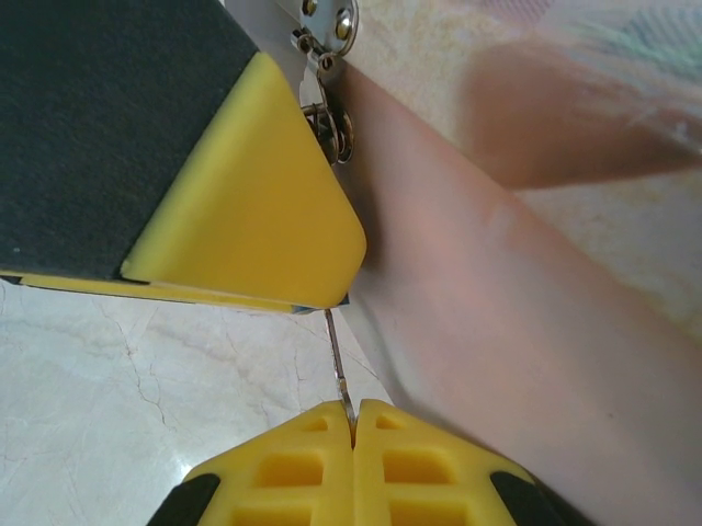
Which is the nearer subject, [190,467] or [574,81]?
[574,81]

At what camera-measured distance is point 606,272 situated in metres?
0.045

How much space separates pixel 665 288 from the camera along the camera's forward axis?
0.041m

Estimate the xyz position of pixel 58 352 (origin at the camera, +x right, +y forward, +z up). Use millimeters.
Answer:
(-177, 263, -54)

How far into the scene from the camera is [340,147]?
0.094 m

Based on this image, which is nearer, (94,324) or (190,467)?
(190,467)

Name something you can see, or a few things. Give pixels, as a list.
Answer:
- key (338,367)

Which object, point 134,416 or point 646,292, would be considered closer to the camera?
point 646,292

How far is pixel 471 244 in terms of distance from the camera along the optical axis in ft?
0.206

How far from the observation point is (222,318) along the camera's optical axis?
24.2 centimetres

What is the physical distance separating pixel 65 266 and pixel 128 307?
240 mm

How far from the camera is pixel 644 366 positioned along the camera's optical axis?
0.144ft

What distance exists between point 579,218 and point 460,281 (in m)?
0.023

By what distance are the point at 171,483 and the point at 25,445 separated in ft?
0.329

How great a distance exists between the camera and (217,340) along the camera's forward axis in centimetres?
23.6

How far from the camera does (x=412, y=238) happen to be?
0.076m

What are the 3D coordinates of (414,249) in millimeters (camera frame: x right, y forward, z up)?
(12, 77, 3)

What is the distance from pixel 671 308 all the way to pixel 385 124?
51 mm
